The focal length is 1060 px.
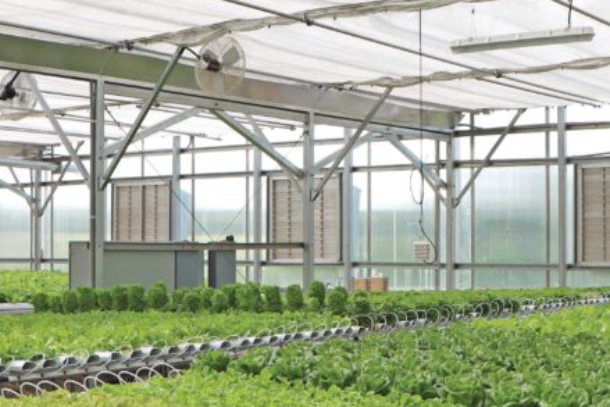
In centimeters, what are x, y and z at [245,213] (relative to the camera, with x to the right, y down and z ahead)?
(-115, 19, 2041)

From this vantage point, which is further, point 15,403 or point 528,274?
point 528,274

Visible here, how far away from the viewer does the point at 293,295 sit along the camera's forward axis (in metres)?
9.26

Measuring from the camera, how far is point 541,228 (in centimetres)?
1769

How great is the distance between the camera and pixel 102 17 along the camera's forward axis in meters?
9.56

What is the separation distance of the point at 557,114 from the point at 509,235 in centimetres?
221

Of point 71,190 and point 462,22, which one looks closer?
point 462,22

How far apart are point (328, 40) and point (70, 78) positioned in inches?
105

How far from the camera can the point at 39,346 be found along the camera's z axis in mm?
6575

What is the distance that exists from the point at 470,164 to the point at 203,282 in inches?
316

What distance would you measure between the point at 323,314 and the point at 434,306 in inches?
49.9

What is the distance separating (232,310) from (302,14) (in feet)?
8.84

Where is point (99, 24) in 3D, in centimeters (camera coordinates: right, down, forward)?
(-192, -167, 993)

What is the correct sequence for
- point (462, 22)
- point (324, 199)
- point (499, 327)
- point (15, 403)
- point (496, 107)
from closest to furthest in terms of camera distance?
point (15, 403)
point (499, 327)
point (462, 22)
point (496, 107)
point (324, 199)

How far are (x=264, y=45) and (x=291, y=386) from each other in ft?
20.2

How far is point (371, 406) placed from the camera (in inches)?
181

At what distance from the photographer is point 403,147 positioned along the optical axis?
17.2 meters

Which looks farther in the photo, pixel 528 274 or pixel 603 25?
pixel 528 274

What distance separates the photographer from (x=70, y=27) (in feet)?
33.1

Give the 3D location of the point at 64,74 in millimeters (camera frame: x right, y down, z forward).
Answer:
(-2413, -1296, 10669)

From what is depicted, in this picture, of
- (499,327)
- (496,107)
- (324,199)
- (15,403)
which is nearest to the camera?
(15,403)

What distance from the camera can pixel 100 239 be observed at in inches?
428

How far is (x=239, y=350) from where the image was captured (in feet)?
22.5
